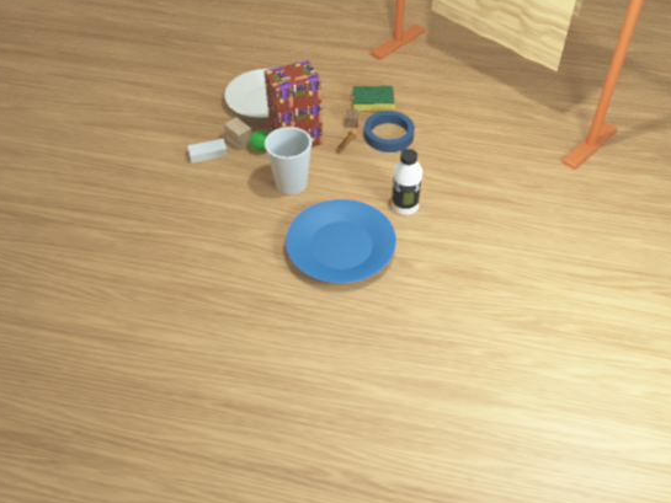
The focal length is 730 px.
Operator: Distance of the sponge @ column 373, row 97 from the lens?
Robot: About 1.53 m
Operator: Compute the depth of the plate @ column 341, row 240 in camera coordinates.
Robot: About 1.30 m
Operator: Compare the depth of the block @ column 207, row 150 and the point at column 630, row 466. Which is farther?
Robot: The block @ column 207, row 150
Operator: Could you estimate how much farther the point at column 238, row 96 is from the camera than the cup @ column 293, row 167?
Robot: About 0.24 m
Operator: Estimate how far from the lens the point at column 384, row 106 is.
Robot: About 1.53 m
